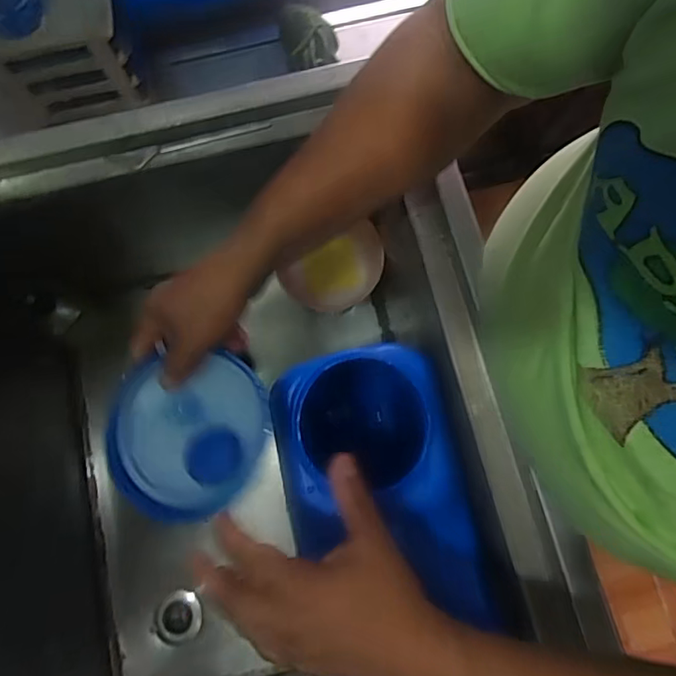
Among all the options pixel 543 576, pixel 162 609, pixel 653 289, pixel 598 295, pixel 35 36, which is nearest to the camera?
pixel 653 289

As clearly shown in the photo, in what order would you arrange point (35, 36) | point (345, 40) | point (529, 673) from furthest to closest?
point (345, 40) → point (35, 36) → point (529, 673)

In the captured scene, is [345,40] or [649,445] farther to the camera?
[345,40]

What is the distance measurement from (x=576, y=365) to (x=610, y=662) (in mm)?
172

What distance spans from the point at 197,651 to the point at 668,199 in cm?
90.0

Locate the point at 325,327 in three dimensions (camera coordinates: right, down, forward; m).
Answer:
(-0.022, -0.026, 0.886)

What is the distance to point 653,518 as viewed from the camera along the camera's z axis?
321 mm

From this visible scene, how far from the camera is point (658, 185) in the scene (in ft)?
0.70

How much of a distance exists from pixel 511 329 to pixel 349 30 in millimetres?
637

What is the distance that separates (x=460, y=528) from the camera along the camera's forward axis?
509 millimetres

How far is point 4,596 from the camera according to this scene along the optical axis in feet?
2.56

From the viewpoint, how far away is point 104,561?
0.86 meters

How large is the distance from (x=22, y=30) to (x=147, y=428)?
53.4 cm

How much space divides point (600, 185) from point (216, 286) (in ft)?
0.81

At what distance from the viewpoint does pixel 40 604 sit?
2.614ft

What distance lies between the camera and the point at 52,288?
82.3 centimetres

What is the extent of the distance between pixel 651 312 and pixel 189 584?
0.84 metres

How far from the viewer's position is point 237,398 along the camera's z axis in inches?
16.32

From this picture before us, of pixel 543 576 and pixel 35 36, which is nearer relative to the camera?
pixel 543 576

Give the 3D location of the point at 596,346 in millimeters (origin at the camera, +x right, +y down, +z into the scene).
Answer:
(145, 2, 295)

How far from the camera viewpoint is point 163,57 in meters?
0.74

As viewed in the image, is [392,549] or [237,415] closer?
[392,549]

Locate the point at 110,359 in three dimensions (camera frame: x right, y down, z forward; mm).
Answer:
(-390, 28, 889)
